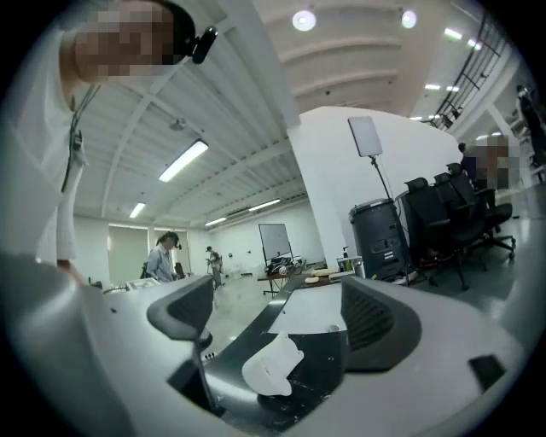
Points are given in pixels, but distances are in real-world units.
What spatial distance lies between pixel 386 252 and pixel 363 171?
1.126 metres

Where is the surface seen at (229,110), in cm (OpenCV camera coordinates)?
(-62.3, -147.2, 144.7)

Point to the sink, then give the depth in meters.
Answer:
[312,311], 0.456 meters

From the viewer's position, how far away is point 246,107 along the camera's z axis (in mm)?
1483

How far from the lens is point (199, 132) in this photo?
1580mm

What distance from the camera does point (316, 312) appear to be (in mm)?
441

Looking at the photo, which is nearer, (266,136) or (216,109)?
(216,109)

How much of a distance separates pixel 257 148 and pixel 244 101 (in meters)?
1.054

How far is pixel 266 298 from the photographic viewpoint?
279.8 cm

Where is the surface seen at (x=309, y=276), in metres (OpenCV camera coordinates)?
(0.280, 0.482, 0.933)

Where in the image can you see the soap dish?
(271, 366)

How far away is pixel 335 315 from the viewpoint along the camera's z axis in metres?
0.384

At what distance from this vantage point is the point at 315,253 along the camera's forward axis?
4824 millimetres

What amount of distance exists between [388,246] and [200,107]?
2.880 meters

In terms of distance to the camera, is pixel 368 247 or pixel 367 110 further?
pixel 367 110

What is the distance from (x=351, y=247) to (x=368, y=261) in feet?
0.860

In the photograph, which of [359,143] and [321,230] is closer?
[359,143]

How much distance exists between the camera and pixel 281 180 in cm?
407.1

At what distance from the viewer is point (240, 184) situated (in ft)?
12.092
